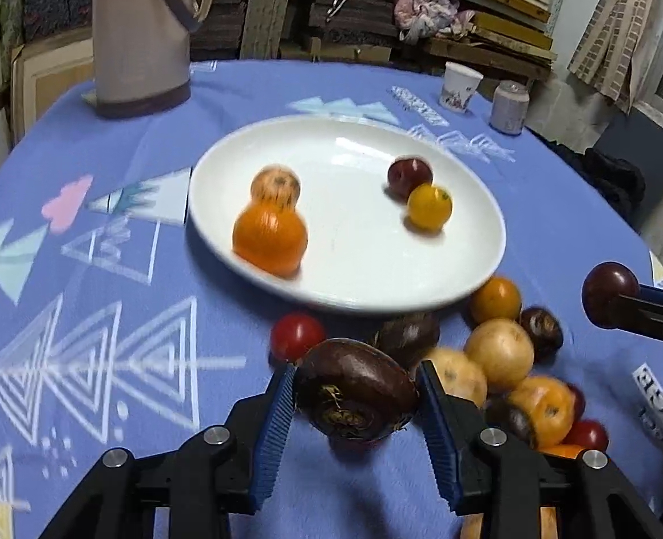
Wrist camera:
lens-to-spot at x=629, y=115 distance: 99 cm
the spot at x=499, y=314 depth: 21 cm
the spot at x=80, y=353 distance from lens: 17 cm
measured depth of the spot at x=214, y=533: 5 cm
